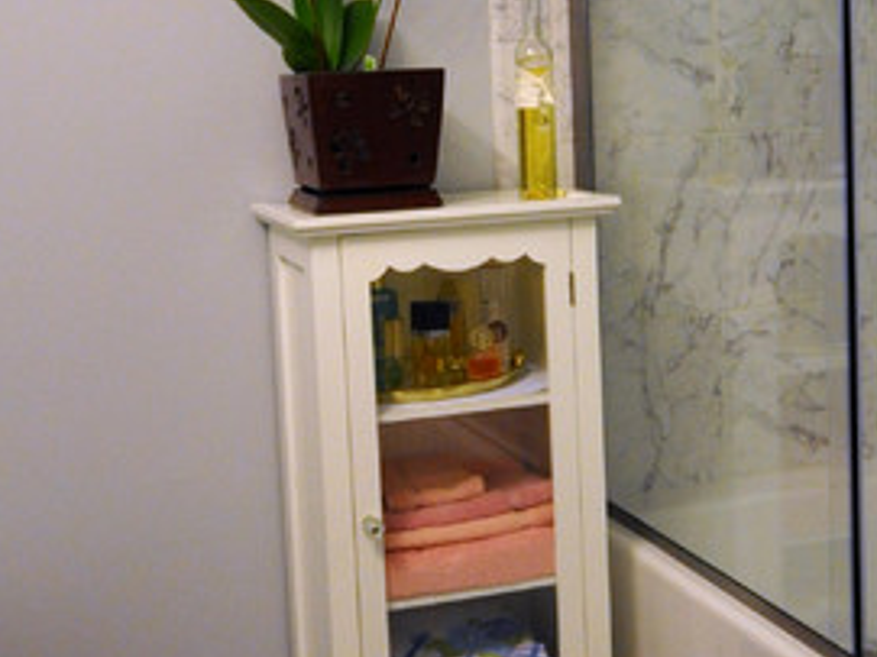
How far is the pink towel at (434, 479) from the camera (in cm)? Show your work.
Edges: (383, 483), (485, 483)
Actual size ≈ 14.5 cm
Apparent size = 485 − 383 = 102 px
Focal length ≈ 1370 px
Distance = focal length × actual size / apparent size = 1370 × 14.5 / 102 = 194.8 cm
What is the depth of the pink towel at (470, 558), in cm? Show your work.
Edges: (386, 570), (555, 546)
Actual size ≈ 24.0 cm
Apparent size = √((555 − 386)² + (570 − 546)²) = 171 px
Distance = focal length × actual size / apparent size = 1370 × 24.0 / 171 = 192.3 cm
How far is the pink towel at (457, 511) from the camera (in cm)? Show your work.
Edges: (383, 523), (552, 497)
Actual size ≈ 24.1 cm
Apparent size = √((552 − 383)² + (523 − 497)²) = 171 px
Distance = focal length × actual size / apparent size = 1370 × 24.1 / 171 = 193.1 cm
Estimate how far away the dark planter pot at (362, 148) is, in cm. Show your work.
Edges: (286, 138), (442, 138)
Actual size ≈ 21.6 cm
Apparent size = 442 − 286 = 156 px
Distance = focal length × actual size / apparent size = 1370 × 21.6 / 156 = 189.7 cm
